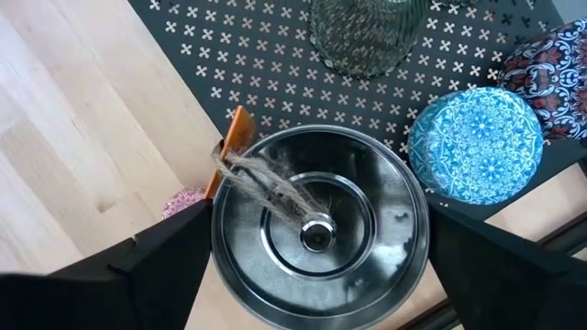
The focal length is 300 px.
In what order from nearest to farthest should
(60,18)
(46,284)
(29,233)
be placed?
1. (46,284)
2. (60,18)
3. (29,233)

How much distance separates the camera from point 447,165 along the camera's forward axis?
155 millimetres

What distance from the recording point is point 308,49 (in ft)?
0.61

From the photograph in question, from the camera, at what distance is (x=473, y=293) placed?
0.08 m

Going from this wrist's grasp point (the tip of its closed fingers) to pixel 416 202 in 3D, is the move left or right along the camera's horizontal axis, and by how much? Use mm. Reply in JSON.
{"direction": "right", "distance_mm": 32}

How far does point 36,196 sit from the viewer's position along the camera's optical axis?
327mm

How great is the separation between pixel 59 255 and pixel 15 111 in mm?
164

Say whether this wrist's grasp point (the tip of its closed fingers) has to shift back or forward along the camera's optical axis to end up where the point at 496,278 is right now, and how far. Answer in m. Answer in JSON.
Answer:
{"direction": "back", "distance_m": 0.038}

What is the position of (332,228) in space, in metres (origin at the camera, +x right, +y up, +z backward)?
(0.013, -0.022, -0.099)

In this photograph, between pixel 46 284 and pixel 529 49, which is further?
pixel 529 49

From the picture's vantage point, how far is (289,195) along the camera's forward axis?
0.10m

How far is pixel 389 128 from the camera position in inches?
7.53

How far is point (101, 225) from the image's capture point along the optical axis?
1.088 feet

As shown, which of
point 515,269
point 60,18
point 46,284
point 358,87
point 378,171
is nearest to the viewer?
point 46,284

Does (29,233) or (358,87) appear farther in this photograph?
(29,233)

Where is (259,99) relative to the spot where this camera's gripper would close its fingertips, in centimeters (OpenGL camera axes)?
(-3.1, 5.9, -7.8)

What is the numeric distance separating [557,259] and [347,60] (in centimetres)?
14.8

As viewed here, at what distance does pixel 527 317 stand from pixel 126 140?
35.2cm

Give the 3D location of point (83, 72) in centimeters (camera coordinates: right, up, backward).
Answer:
(-22.1, 9.7, -31.4)

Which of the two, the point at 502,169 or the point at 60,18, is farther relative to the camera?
the point at 60,18

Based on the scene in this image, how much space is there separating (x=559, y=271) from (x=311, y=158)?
69 millimetres

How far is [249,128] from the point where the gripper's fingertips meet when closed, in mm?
44

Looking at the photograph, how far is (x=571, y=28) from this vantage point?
14.9 centimetres

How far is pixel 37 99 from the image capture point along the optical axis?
12.42 inches

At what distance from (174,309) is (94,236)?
323 mm

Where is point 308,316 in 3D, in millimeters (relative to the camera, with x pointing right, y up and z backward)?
(6, -56, -107)

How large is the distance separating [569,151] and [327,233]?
19.8 cm
